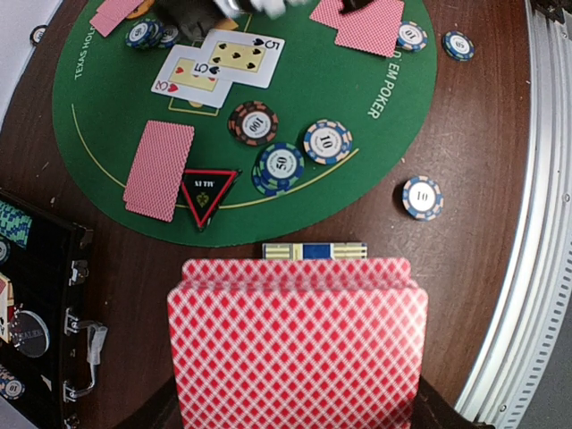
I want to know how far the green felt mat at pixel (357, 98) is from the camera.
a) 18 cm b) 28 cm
b
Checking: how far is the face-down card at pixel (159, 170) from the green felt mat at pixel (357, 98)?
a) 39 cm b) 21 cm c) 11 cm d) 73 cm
b
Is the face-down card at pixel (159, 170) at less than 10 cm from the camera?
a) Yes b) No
b
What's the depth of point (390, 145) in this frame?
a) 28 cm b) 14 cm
a
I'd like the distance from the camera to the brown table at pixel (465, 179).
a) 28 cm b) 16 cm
a
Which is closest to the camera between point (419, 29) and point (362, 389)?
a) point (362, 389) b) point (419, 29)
a
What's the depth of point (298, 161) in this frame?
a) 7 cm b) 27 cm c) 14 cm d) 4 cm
b
